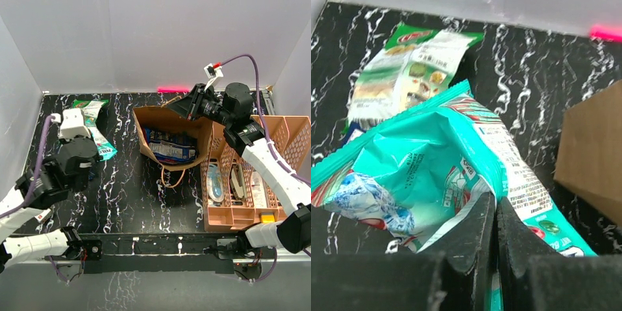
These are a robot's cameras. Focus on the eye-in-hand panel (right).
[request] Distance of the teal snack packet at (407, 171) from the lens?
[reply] 16.3 cm
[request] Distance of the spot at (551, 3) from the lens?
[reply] 64.2 cm
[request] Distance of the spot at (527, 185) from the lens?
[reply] 16.9 cm
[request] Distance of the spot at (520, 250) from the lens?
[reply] 8.0 cm
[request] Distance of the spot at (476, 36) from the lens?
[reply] 59.8 cm
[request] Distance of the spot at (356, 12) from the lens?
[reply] 68.6 cm
